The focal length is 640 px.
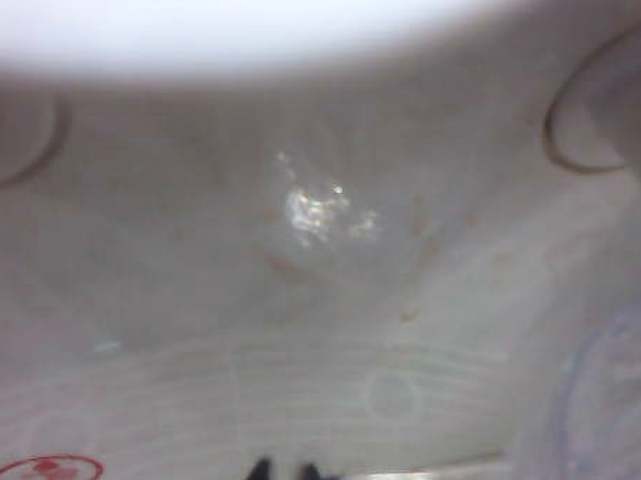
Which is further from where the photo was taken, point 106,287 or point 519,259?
point 519,259

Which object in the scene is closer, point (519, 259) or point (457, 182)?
point (457, 182)

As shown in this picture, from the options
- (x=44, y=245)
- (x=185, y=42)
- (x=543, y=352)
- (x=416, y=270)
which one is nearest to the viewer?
(x=185, y=42)

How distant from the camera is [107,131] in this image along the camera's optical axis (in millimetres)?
85

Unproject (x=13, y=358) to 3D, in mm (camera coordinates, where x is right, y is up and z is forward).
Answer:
(-56, -22, 120)

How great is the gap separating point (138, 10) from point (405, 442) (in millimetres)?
157

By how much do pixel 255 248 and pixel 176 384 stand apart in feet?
0.155

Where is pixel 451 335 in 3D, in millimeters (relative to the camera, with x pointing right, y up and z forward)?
(31, -23, 151)

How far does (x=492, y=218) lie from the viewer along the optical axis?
0.118 meters

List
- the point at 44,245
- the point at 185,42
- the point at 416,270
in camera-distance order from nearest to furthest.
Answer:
the point at 185,42
the point at 44,245
the point at 416,270

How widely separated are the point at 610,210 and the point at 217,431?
0.106 meters

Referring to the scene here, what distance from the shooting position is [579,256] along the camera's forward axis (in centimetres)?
13.6

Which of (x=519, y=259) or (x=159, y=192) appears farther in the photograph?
(x=519, y=259)

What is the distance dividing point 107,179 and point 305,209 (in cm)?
3.1

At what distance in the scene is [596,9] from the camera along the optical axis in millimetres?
86

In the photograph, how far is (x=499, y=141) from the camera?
102 mm

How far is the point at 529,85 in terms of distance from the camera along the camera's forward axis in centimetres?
9.4

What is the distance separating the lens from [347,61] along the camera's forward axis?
0.084 m

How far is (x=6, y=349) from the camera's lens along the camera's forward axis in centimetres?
11.7

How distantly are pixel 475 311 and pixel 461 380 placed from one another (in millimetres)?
35

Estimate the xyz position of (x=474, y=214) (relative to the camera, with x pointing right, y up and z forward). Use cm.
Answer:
(2.8, 0.5, 11.6)

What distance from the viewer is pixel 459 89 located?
9.2cm
